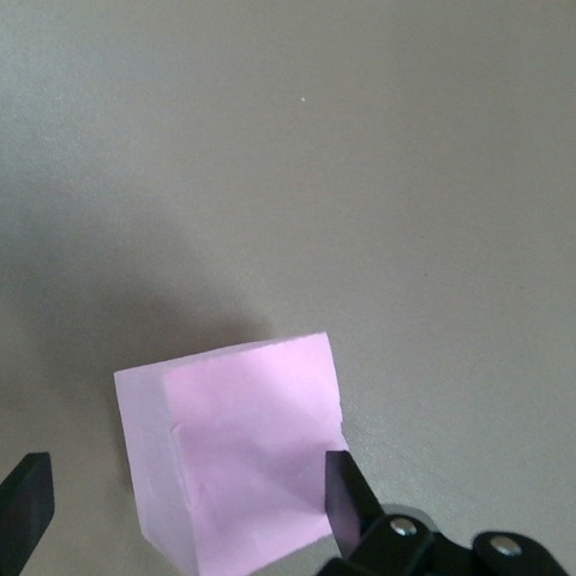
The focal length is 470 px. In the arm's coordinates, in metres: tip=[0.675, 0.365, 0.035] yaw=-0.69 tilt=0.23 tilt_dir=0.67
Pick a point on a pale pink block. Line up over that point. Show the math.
Pale pink block: pixel (232, 426)
Spot straight below the gripper: (189, 458)
Offset right in the image ≈ 0.014 m
Offset up in the image ≈ 0.016 m
Image right, in the arm's axes = (cos(yaw), sin(yaw)) = (cos(-0.69), sin(-0.69)) = (0.771, -0.637)
Image up, in the arm's axes = (-sin(yaw), cos(yaw)) = (0.637, 0.771)
Move = offset right * image right + offset up * image up = 0.014 * (0.771, -0.637) + 0.016 * (0.637, 0.771) = (0.021, 0.003) m
Goal = tip + move = (0.675, 0.365) + (0.021, 0.003) = (0.696, 0.368) m
Distance to move = sqrt(0.021^2 + 0.003^2) = 0.021 m
Lined up to begin with (within 0.02 m)? 0.021 >= 0.02, so no
